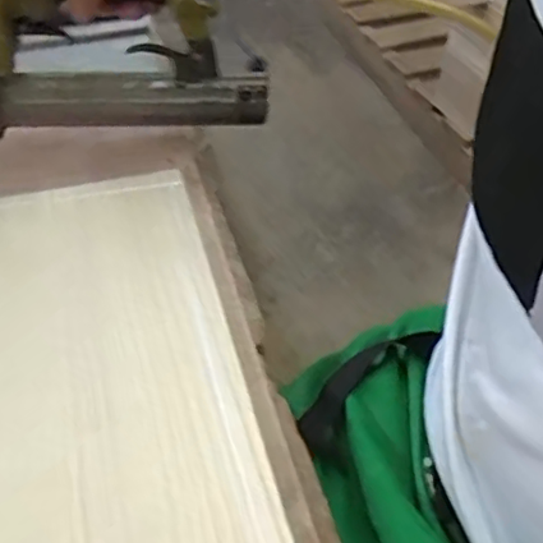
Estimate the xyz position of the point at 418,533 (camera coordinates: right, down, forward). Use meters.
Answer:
(0.069, 0.124, 0.357)

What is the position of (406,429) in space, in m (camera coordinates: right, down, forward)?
(0.075, 0.087, 0.412)

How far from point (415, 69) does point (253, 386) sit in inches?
63.04

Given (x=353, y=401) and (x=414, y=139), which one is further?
(x=414, y=139)

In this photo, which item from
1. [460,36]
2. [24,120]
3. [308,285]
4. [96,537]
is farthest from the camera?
[460,36]

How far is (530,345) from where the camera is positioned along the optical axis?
273mm

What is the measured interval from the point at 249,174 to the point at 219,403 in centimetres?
126.0

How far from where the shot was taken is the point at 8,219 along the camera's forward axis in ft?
1.551

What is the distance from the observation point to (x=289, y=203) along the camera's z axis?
1.669 m

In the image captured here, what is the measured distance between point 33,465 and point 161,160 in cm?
27.0

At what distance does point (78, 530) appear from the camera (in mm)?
320

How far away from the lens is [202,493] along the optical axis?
0.336m

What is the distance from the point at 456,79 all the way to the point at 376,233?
414 mm

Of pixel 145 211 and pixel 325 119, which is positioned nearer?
pixel 145 211

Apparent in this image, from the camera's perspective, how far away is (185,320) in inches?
16.46

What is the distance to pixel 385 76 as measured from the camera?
6.455 feet

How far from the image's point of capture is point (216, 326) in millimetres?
413

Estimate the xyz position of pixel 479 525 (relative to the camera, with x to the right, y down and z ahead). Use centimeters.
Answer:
(9.0, 11.1, 32.9)

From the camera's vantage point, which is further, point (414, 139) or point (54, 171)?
point (414, 139)

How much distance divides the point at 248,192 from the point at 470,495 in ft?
4.243

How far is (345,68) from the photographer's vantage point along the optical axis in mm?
1997

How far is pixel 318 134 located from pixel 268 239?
0.381m

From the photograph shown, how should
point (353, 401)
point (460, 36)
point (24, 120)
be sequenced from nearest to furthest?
1. point (353, 401)
2. point (24, 120)
3. point (460, 36)
